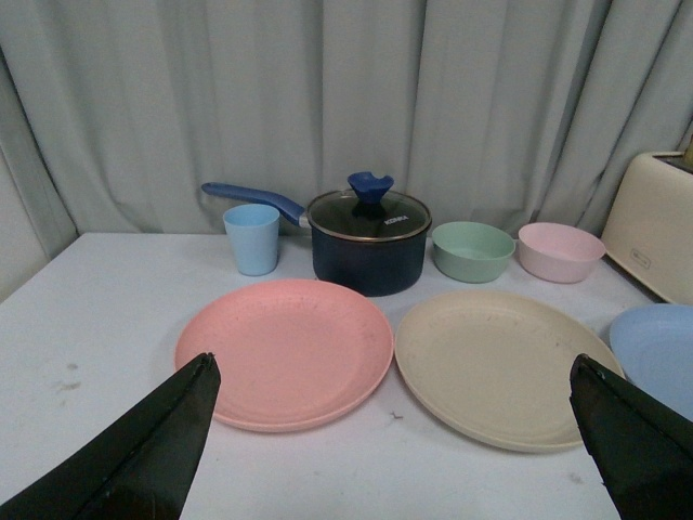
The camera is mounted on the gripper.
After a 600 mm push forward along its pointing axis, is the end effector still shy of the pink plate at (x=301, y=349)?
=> No
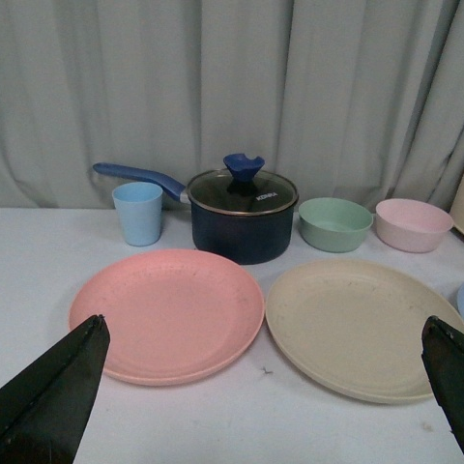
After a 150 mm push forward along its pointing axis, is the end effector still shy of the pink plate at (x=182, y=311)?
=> Yes
